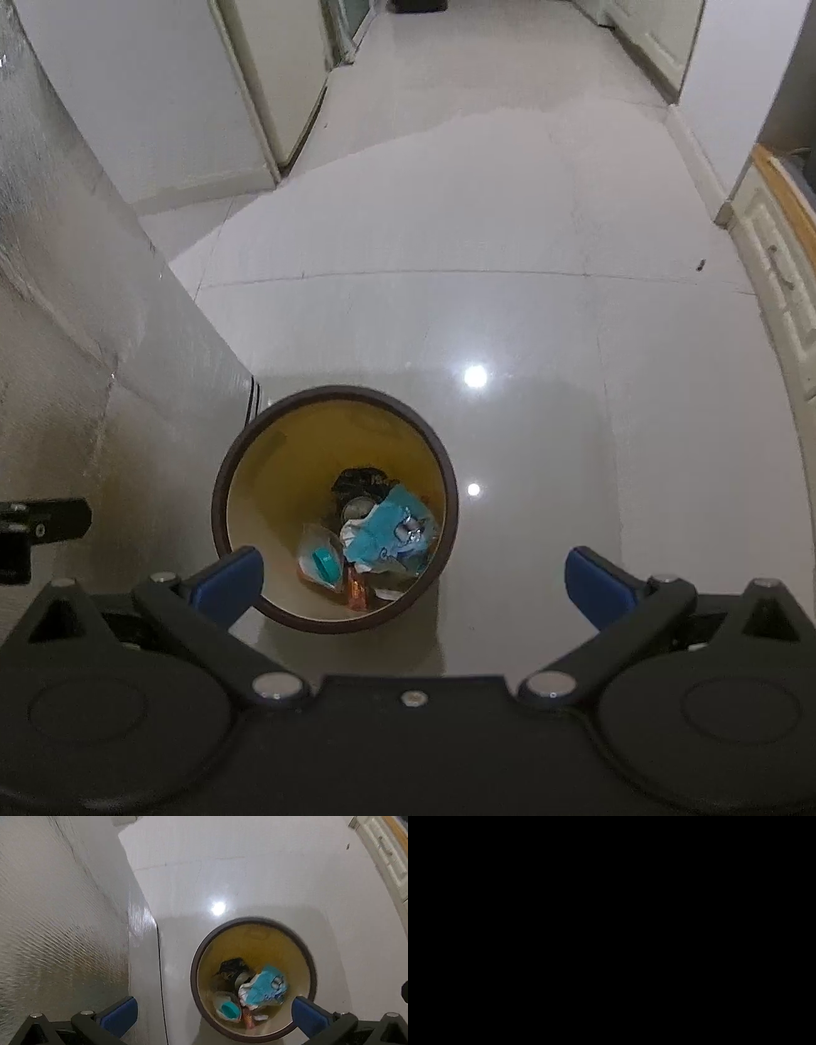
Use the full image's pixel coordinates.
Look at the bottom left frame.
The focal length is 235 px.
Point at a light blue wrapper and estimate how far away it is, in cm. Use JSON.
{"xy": [265, 986], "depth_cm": 53.5}
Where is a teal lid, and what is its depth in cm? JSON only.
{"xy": [227, 1009], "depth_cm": 56.8}
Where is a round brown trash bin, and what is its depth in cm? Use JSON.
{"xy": [305, 953], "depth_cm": 45.2}
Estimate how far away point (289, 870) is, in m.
0.84
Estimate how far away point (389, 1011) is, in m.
0.66
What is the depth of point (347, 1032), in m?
0.08
